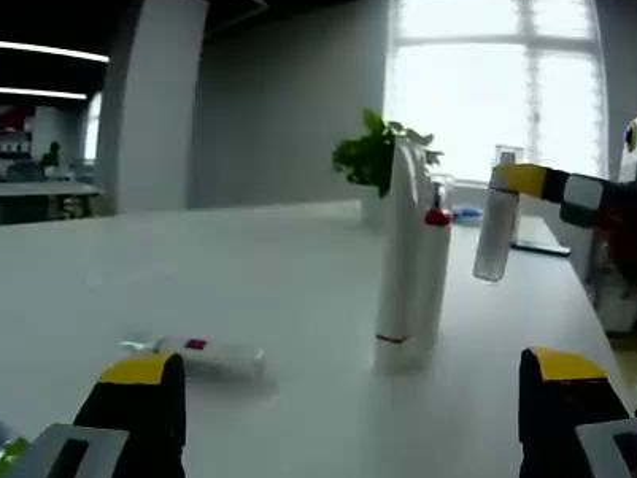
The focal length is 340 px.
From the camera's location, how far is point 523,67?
188.0 centimetres

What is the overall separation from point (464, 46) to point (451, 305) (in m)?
2.463

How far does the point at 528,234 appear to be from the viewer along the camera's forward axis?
100.9cm

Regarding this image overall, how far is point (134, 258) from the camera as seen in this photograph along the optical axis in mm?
529

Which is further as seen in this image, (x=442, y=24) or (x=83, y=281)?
(x=442, y=24)

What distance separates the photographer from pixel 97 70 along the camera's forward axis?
4.160m

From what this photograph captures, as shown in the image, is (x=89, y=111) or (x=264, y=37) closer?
(x=264, y=37)

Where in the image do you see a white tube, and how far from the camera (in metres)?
[204, 353], 0.232 metres

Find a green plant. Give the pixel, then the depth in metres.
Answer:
[378, 151], 1.020 metres

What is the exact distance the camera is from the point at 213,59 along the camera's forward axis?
367.4cm

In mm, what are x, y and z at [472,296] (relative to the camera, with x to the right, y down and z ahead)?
(219, 87, 446)

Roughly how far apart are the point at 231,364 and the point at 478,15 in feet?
9.263

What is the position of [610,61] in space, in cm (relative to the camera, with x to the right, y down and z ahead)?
(207.8, -120.9, 145.5)

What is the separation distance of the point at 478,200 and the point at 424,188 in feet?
7.274

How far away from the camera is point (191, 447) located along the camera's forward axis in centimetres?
16.5

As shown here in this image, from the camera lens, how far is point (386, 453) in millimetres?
172

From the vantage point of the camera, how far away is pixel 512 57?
6.259 ft

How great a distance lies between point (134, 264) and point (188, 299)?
175 mm

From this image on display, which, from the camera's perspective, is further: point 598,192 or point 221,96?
point 221,96
